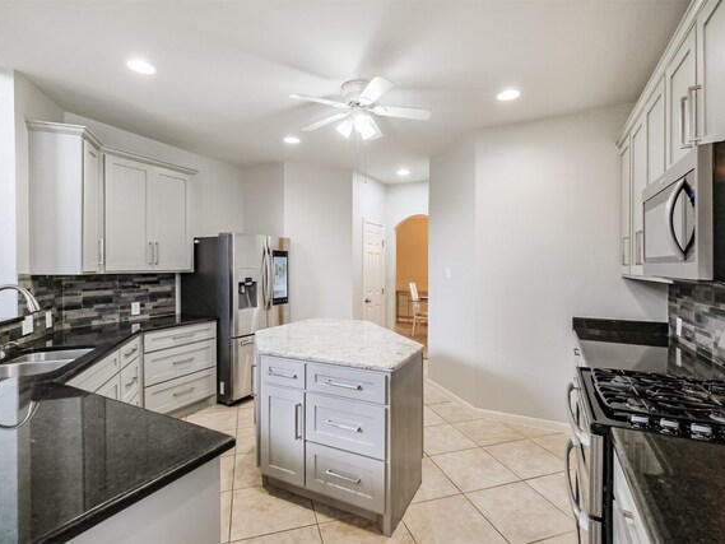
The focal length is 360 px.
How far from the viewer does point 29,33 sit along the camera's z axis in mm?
1972

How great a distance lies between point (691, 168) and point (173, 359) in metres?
3.63

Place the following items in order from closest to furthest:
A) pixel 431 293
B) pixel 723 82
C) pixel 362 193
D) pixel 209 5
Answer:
pixel 723 82
pixel 209 5
pixel 431 293
pixel 362 193

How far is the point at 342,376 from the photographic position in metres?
1.92

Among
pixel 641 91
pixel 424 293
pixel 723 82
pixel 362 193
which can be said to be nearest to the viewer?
pixel 723 82

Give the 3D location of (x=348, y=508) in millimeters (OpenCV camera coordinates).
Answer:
(-77, 1308, 1967)

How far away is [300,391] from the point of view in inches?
80.0

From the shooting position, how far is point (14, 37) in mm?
2004

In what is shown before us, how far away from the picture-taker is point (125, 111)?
2.99m

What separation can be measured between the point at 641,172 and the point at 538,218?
3.02ft

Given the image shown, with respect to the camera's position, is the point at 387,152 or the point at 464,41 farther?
the point at 387,152

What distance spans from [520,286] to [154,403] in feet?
11.0

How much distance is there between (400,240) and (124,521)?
8.78 meters

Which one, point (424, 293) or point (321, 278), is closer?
point (321, 278)

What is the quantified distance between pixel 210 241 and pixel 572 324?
11.4ft

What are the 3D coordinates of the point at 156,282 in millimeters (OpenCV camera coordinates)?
(-2151, 107, 3705)

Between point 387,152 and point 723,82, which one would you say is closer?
point 723,82

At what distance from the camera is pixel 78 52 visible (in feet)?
7.05

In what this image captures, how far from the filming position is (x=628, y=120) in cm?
250

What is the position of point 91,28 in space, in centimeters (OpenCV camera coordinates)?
(-148, -132, 193)

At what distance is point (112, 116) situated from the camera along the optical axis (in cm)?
309

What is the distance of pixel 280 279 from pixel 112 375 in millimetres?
2028

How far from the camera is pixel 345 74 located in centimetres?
240
